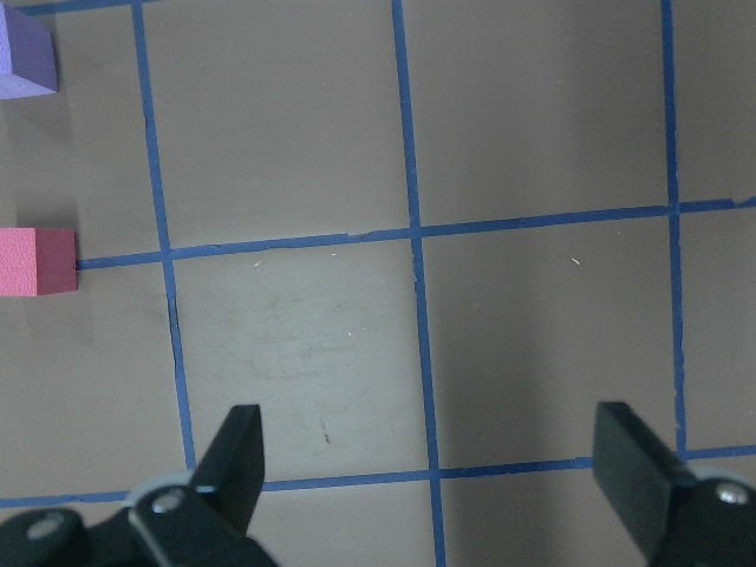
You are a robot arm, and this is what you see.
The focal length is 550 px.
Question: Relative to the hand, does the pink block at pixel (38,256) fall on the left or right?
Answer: Left, that's it.

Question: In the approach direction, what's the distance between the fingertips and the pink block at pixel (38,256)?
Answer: Estimated 31.4 cm.

